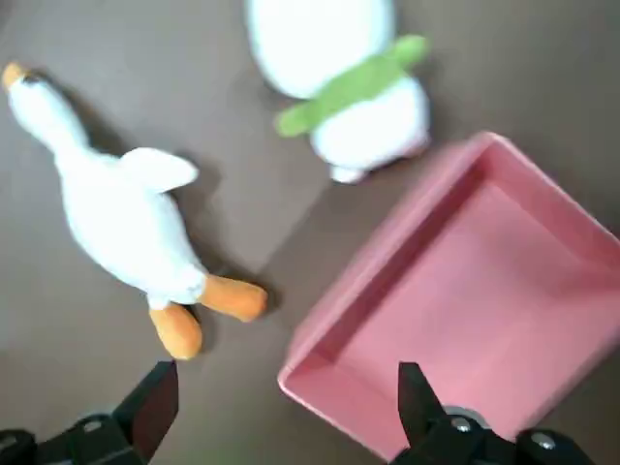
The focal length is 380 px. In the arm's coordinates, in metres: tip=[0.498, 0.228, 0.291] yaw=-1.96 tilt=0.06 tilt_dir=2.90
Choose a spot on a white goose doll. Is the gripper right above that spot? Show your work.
White goose doll: at (123, 218)
Where the gripper would land: (302, 236)
Gap right in the image ~ -0.172 m
Gap up in the image ~ 0.033 m
Image right, in the arm's axes = (cos(yaw), sin(yaw)) = (cos(-1.96), sin(-1.96)) = (-0.379, -0.925)
Image up, in the arm's axes = (-sin(yaw), cos(yaw)) = (0.925, -0.379)
Move = gap right * image right + gap up * image up = -0.172 * (-0.379, -0.925) + 0.033 * (0.925, -0.379) = (0.096, 0.147) m
New position = tip + move = (0.498, 0.228) + (0.096, 0.147) = (0.594, 0.375) m
Length of the move = sqrt(0.096**2 + 0.147**2) = 0.176 m
Lined up (within 0.02 m)? 0.176 >= 0.02, so no
